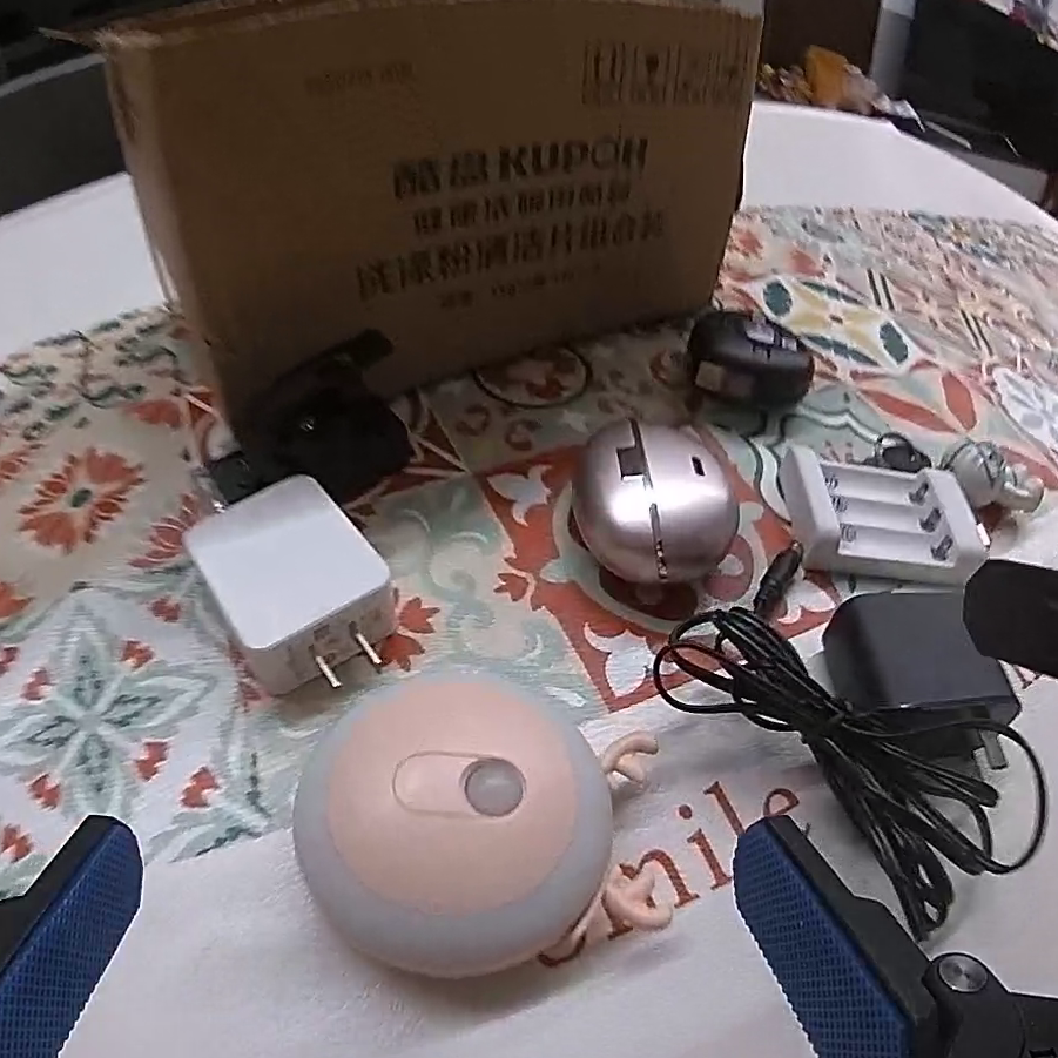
[request] Suppose someone mistakenly exchanged the positions of the round pink-and-grey night light and the white plug block at (290, 580). Would the white plug block at (290, 580) end up on the right or left of the round pink-and-grey night light from this camera's view?
Options: left | right
[reply] right
[request] Suppose the image is rotated 180 degrees. Which of the white plug block at (290, 580) or the round pink-and-grey night light would end up nearer the bottom edge?
Options: the white plug block | the round pink-and-grey night light
[reply] the white plug block
[request] Would a gripper nudging the white plug block at (290, 580) straight to the image's vertical midline push it left or right?
Options: right | left
[reply] right
